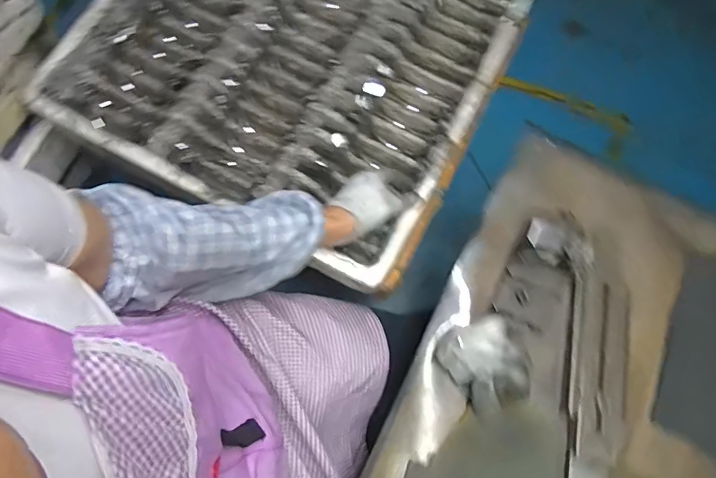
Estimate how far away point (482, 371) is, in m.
0.45
